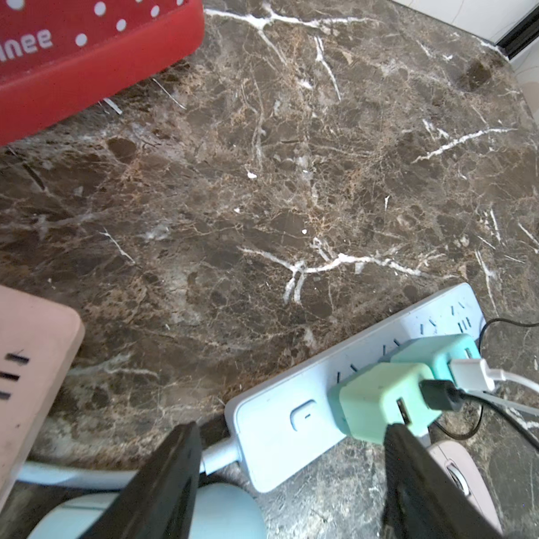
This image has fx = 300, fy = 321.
[request] how much left or right till im lined up with the power strip at (282, 427)
Measure in centimetres.
[reply] left: 0.4 cm
[request] how far ahead along the gripper direction is the power strip at (282, 427)
Measure in centimetres.
[reply] 4.7 cm
